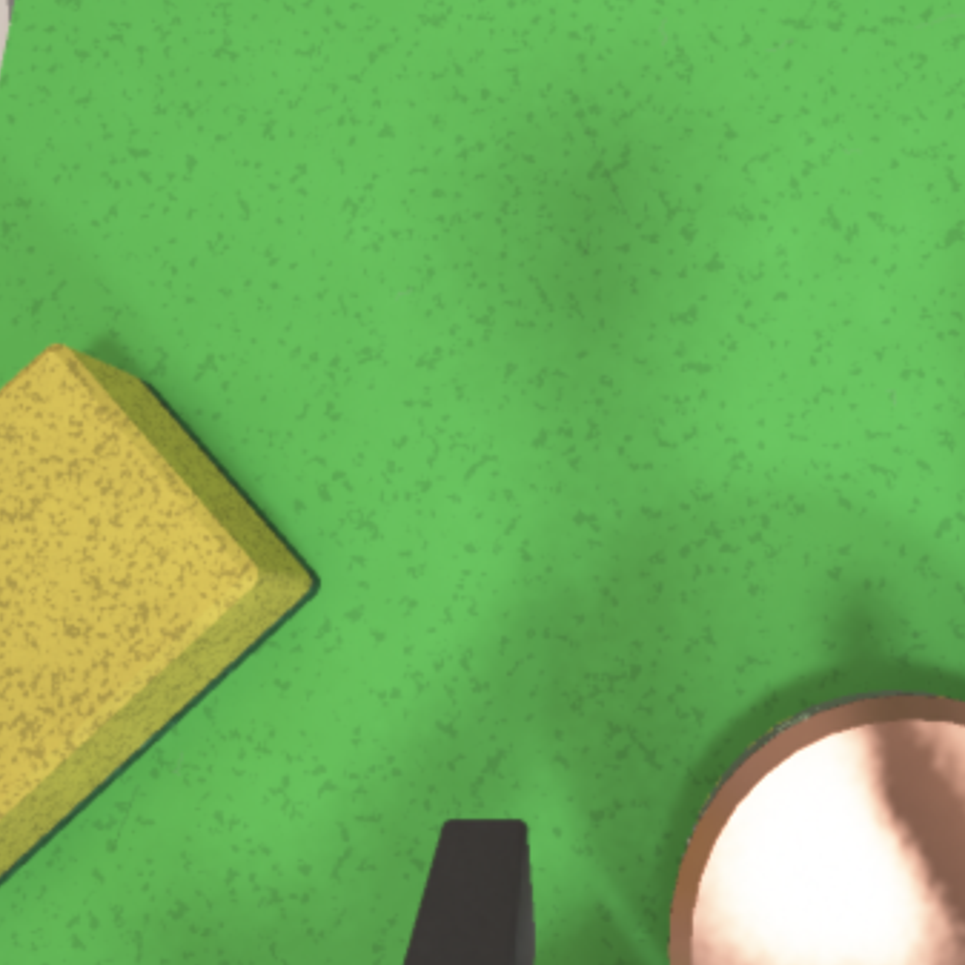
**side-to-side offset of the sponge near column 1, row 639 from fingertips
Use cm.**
That's 12.7 cm to the left.

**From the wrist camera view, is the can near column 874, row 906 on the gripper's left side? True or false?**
False

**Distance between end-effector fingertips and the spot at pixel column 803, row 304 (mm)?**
The spot at pixel column 803, row 304 is 163 mm away.

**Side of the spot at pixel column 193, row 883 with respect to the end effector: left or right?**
I'm going with left.

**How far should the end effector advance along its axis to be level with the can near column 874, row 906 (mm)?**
About 61 mm along the axis.

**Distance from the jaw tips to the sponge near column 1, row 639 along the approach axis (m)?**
That'd be 0.093 m.

